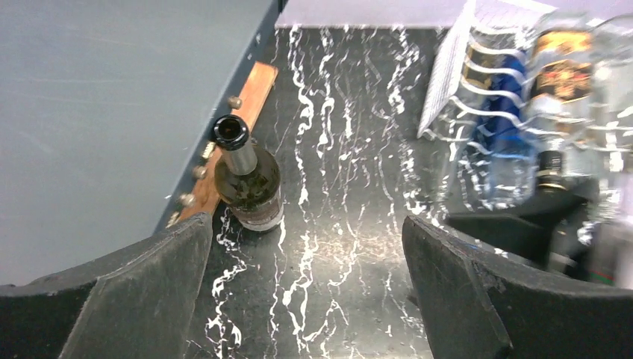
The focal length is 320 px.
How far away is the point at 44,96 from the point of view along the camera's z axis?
232mm

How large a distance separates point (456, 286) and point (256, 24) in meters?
0.258

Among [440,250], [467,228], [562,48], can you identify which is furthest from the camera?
[562,48]

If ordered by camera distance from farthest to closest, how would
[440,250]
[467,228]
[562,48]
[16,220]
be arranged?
1. [562,48]
2. [467,228]
3. [16,220]
4. [440,250]

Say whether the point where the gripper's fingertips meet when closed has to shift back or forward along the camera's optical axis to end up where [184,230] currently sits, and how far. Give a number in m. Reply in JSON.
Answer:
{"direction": "back", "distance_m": 0.032}

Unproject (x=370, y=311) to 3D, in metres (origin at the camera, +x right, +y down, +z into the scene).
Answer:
(0.091, 0.194, 0.487)

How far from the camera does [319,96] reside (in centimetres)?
60.1

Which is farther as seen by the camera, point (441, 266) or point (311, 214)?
point (311, 214)

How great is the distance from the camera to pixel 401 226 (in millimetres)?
529

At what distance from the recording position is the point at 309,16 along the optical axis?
2.079 ft

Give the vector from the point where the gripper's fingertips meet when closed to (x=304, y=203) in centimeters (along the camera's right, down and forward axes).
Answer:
(-0.7, 1.7, 38.6)

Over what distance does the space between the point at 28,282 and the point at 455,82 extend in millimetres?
495

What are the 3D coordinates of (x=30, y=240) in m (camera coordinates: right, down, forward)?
(-0.178, 0.037, 0.203)

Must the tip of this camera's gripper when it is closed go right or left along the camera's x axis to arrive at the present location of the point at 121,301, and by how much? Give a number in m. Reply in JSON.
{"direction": "left", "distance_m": 0.043}

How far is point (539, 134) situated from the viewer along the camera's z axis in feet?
1.417

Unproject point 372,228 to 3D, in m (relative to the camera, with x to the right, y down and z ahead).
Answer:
(0.101, 0.074, 0.527)

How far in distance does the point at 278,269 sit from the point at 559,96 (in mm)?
458

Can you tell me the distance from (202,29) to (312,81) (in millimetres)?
365

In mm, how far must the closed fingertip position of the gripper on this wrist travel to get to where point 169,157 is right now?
132

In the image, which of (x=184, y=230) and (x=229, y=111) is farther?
(x=229, y=111)

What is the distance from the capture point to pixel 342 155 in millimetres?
565

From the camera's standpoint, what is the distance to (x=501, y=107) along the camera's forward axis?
0.502m

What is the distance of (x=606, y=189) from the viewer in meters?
0.415

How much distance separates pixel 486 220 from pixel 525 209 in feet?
0.106

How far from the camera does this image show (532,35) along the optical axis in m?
0.486

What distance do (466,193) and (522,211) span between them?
0.301 m

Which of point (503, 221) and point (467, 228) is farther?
point (467, 228)
